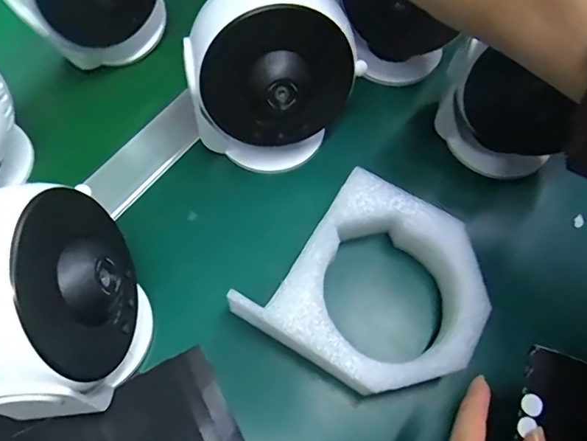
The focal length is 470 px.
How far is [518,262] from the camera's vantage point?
38.8 centimetres

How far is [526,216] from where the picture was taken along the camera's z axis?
0.377 m

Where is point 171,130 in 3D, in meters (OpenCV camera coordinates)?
(-0.107, -0.079, 0.415)

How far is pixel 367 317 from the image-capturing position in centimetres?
32.5

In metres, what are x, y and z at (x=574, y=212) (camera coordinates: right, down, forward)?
(0.211, -0.006, 0.357)

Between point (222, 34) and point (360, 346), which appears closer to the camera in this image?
point (222, 34)

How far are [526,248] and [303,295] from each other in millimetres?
205

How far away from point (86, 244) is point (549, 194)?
32.8cm

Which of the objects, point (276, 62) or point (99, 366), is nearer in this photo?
point (99, 366)

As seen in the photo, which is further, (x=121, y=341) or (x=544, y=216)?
(x=544, y=216)

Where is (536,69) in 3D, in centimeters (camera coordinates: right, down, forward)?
(12.0, -7.4, 23.5)

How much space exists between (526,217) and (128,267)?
11.83 inches

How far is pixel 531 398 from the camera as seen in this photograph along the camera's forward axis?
0.225 meters

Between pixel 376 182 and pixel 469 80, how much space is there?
0.091 metres

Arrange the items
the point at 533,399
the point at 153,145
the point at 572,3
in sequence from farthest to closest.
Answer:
the point at 153,145
the point at 533,399
the point at 572,3

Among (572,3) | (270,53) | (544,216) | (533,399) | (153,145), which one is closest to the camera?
(572,3)

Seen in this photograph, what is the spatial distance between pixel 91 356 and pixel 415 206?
0.692 ft

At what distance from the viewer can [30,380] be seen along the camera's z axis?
8.18 inches

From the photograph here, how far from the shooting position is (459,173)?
392 mm

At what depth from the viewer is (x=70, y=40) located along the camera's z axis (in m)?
0.338

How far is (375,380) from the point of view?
0.268m

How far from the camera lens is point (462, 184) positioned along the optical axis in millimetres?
393

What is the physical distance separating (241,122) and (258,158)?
50 mm
